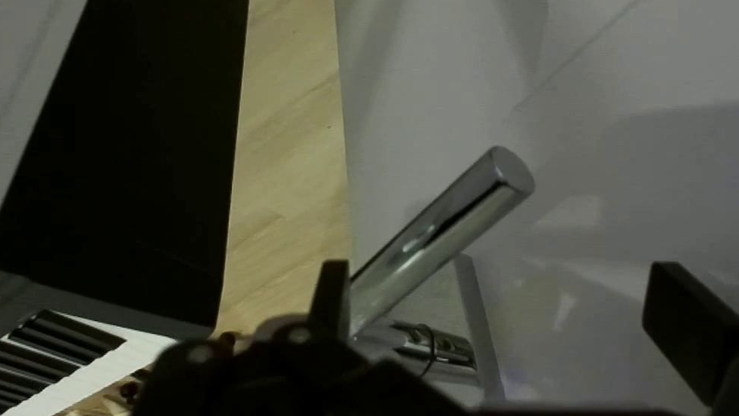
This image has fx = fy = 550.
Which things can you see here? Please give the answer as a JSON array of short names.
["shiny silver bar", "black panel", "light wood-grain surface", "pale glossy surface", "dark slotted vent", "black gripper fingers"]
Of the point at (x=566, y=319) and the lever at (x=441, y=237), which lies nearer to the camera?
lever at (x=441, y=237)
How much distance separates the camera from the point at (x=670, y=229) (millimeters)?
187
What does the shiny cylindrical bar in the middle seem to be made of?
It seems to be made of polished metal.
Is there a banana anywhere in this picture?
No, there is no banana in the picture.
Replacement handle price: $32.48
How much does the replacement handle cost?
The replacement handle costs $32.48.
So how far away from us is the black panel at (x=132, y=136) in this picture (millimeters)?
646
